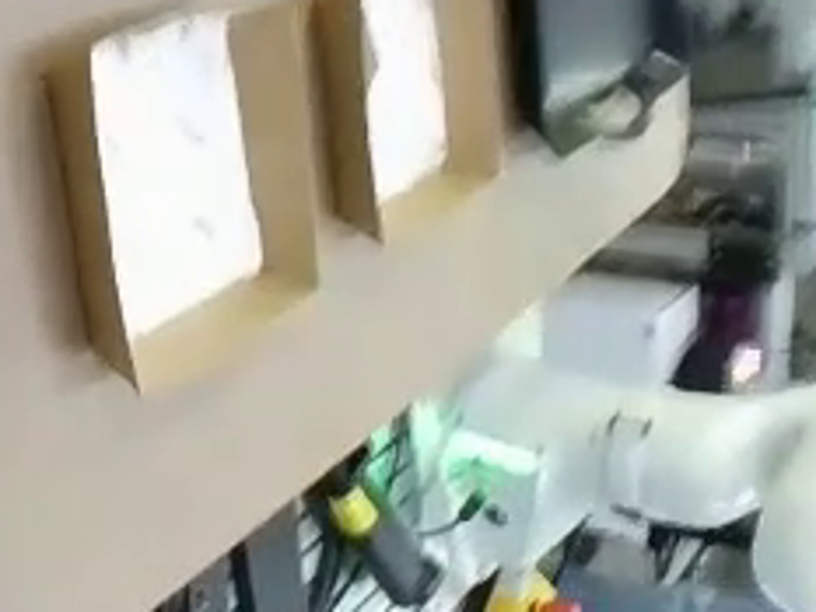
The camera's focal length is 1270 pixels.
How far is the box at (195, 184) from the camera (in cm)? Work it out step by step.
Real span ≈ 15.2 cm
Opposite edges: (171, 15), (221, 361)
Span in pixels = √((221 - 171)² + (361 - 15)²) = 350 px
Depth = focal length × real span / span in pixels = 1270 × 15.2 / 350 = 55.2 cm
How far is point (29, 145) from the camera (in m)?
0.478
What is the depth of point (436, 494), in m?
1.038
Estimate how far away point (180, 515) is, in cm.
58.5
